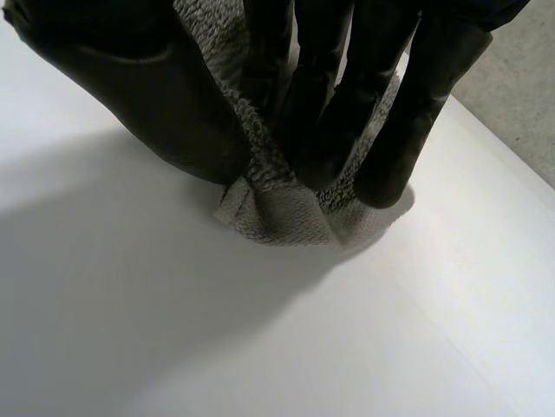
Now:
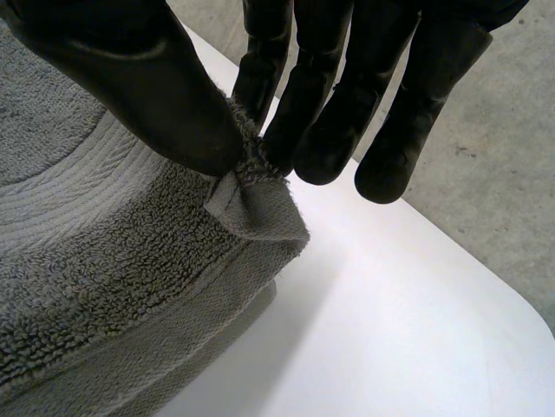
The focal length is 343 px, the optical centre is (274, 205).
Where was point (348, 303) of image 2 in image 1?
[498, 207]
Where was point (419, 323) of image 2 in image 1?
[545, 235]
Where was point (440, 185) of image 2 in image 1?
[551, 136]
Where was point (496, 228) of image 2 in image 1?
out of view
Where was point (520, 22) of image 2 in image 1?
out of view
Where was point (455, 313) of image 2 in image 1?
out of view
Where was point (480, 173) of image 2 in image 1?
out of view
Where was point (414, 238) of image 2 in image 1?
[525, 179]
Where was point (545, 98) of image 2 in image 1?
out of view
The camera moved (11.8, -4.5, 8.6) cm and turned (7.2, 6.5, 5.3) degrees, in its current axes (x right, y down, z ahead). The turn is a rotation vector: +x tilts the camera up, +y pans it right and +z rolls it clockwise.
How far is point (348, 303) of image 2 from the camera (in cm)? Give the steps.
In image 1: (498, 207)
Lens distortion: small
Without the rotation = (498, 207) rotated by (-7.2, -6.5, -5.3) degrees = (448, 231)
Parallax in x = 448 - 348 = 100 px
Pixels from centre = 448 - 274 = 174 px
Depth = (focal length · move right - pixels from centre · move ahead) / parallax = (343 · 11.8 - 174 · 8.6) / 100 = (4047.4 - 1496.4) / 100 = 2551 / 100 = 25.5 cm
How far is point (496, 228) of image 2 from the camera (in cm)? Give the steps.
In image 1: out of view, so can't triangulate
Depth by eye ≈ 48.9 cm
